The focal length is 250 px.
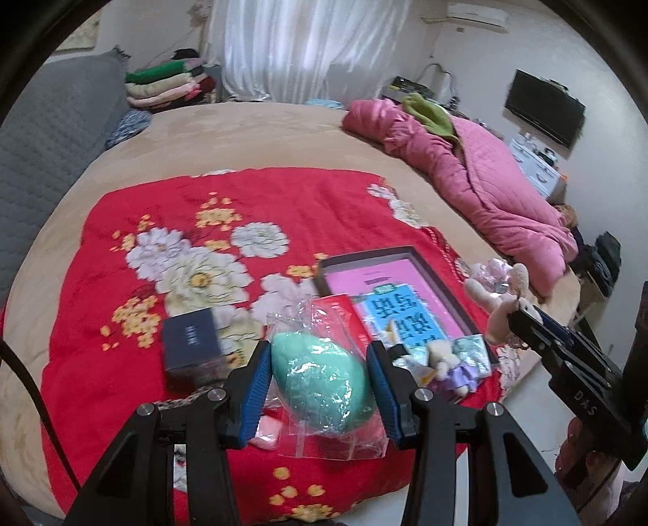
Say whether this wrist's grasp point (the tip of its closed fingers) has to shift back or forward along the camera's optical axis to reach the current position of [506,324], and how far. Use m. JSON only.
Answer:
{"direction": "forward", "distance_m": 0.028}

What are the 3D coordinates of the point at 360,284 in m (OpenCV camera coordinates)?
(0.069, 0.003, 0.440)

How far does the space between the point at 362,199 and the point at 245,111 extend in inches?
42.40

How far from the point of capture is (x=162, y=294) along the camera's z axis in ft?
1.161

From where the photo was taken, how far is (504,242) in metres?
0.615

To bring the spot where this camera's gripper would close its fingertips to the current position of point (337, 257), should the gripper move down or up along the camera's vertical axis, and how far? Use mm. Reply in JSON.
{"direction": "up", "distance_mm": 79}

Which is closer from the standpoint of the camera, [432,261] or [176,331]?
[176,331]

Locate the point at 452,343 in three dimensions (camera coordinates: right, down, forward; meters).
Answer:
(0.222, 0.103, 0.372)

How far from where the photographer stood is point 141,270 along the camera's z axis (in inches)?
14.95

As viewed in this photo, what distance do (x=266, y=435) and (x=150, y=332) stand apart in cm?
22.8

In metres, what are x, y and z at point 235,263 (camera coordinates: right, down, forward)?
(-0.154, -0.035, 0.427)

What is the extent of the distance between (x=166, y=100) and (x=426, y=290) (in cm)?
188.3

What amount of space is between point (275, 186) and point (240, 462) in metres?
0.589

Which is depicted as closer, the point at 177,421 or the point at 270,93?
the point at 177,421

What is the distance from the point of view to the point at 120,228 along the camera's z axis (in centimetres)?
41.0

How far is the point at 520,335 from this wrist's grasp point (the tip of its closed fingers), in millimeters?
153

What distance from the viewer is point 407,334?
0.385m

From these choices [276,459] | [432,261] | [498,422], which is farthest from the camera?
[432,261]

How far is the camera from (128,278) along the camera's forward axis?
0.361 m

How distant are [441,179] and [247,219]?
0.724m

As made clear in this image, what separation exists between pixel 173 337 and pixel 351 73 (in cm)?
320.9

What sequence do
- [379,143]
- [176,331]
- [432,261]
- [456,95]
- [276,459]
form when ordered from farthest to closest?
[456,95] > [379,143] > [432,261] > [176,331] > [276,459]

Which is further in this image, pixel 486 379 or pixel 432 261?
pixel 432 261

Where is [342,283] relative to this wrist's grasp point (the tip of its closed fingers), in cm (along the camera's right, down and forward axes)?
(3.6, -3.4, 30.1)

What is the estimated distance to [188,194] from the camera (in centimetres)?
51.1

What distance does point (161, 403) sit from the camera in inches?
9.40

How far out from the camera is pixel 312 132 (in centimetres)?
99.4
